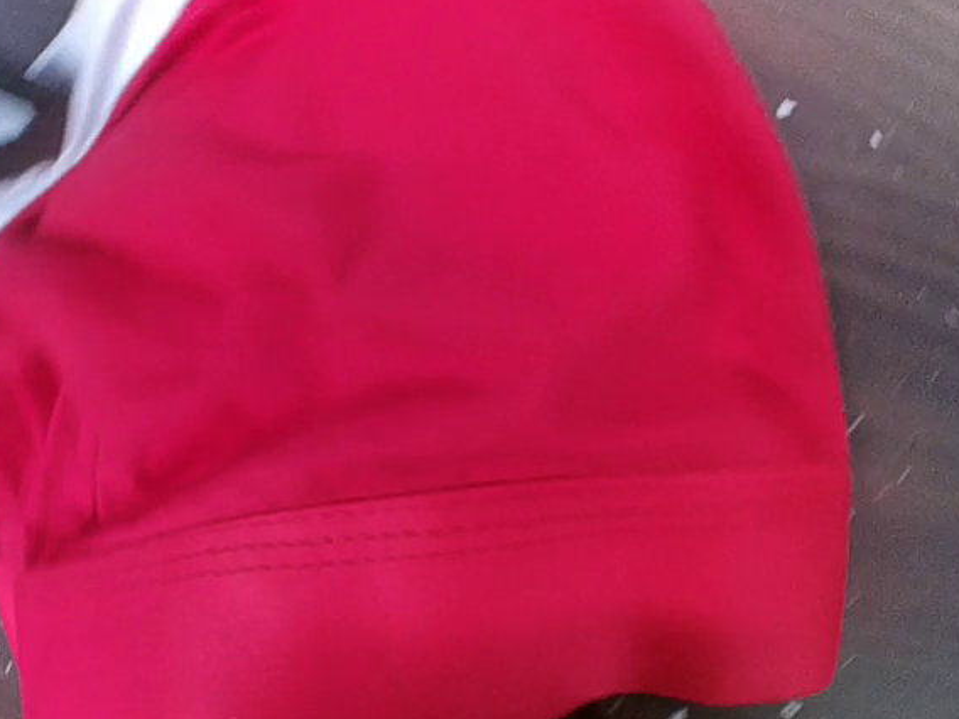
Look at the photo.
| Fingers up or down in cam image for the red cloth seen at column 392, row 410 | up |
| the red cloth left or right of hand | left |
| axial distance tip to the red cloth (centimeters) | 2.1 |
